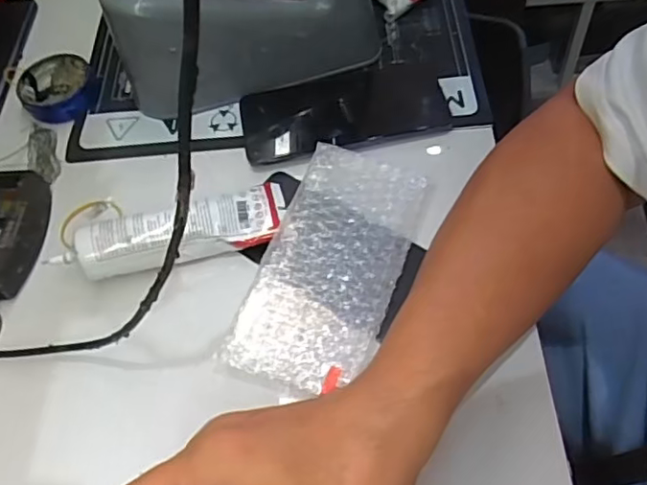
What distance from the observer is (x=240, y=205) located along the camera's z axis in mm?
425

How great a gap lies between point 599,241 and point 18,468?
1.210 feet

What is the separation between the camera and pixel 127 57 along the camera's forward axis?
18.49 inches

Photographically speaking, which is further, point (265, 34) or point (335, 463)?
point (265, 34)

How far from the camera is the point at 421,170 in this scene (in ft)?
1.433

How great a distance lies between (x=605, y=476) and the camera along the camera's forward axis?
1.512 feet

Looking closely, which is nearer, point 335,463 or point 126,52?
point 335,463

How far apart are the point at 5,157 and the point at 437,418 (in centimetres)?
42.0

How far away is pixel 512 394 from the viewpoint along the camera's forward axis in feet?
1.157

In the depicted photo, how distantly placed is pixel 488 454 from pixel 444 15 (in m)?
0.384

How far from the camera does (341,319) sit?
38.1 centimetres

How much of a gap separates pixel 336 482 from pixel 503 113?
0.734m

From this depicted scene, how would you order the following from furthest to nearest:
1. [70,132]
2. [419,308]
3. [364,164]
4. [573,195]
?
[70,132] → [364,164] → [573,195] → [419,308]

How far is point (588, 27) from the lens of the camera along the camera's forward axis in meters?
1.349

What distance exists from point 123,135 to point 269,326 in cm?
22.6

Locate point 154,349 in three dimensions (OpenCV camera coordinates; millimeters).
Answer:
(-109, 70, 399)

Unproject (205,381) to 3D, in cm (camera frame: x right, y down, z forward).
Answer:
(-7.4, 8.7, 38.4)

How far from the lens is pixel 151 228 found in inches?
16.06

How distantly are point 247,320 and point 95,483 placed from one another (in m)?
0.126

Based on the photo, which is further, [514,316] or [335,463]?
[514,316]

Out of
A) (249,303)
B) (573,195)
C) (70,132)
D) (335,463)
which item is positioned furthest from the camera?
(70,132)

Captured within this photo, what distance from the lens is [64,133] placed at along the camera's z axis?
51.1cm

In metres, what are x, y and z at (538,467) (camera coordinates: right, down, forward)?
(0.120, 0.126, 0.329)
